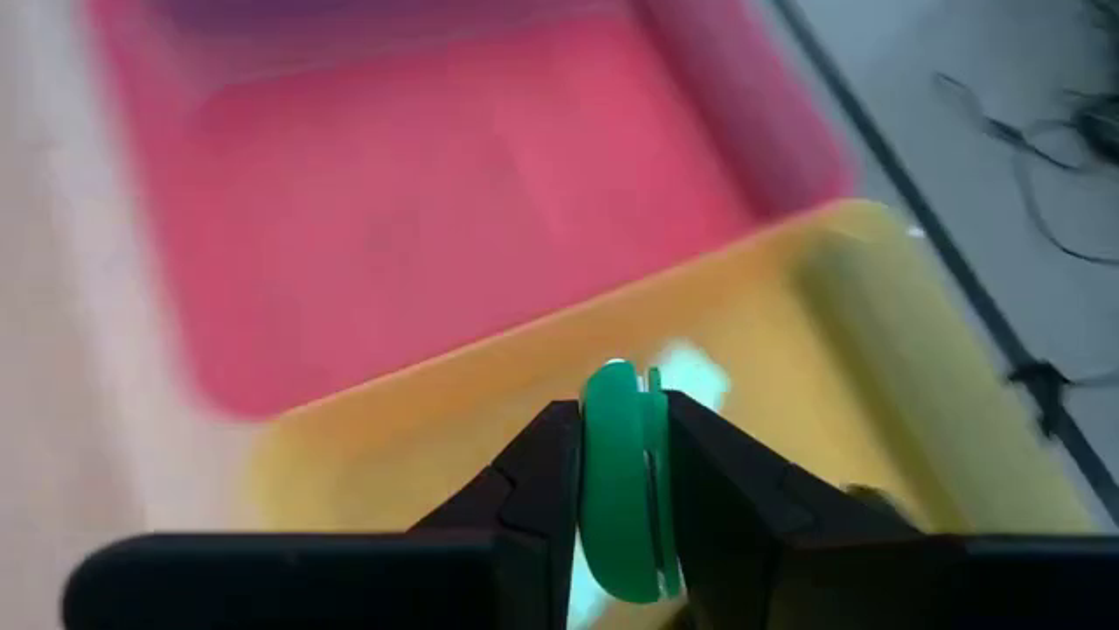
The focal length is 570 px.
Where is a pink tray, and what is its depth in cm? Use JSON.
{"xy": [425, 168], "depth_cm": 27.5}
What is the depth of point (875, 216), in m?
0.232
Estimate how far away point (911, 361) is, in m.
0.244
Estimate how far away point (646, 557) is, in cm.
8.4
